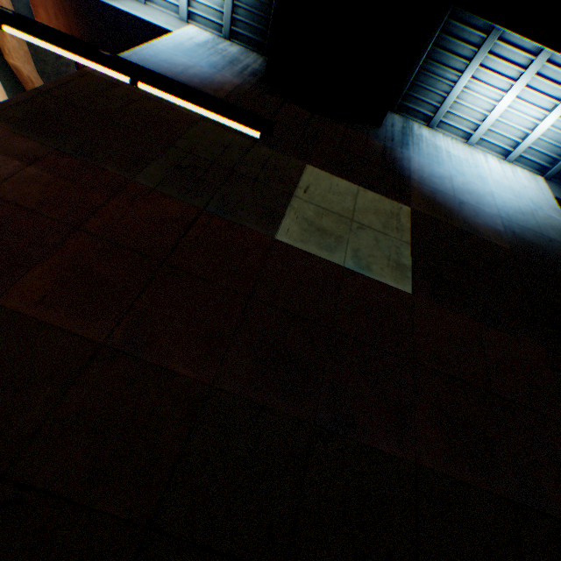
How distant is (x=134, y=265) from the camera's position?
4457mm

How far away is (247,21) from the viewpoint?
416 inches

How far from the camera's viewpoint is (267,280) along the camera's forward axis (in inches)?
196

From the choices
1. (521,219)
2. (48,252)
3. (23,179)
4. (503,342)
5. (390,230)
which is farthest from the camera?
(521,219)

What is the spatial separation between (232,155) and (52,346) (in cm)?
533

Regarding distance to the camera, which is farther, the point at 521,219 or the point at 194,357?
the point at 521,219

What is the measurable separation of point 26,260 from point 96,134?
3398mm

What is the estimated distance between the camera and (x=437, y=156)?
9938 mm

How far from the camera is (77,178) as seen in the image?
5145mm

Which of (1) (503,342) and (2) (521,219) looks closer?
(1) (503,342)

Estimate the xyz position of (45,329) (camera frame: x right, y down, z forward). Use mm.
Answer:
(-3032, 627, 3613)

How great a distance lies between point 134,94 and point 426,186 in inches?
333

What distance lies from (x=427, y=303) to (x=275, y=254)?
10.6ft

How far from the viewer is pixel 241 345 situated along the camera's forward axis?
164 inches

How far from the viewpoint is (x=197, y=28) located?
10836mm

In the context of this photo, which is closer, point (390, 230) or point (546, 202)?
point (390, 230)

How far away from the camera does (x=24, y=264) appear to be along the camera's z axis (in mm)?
4008

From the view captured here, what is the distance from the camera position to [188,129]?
691 centimetres

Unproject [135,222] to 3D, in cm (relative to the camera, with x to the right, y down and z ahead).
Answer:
(-255, -102, 493)

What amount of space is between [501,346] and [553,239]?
18.8 ft

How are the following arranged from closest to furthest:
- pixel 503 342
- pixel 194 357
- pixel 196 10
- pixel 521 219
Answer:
pixel 194 357, pixel 503 342, pixel 521 219, pixel 196 10

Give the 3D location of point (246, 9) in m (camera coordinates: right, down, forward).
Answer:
(-1.24, -9.94, 10.28)

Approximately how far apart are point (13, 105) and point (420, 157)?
35.8 ft
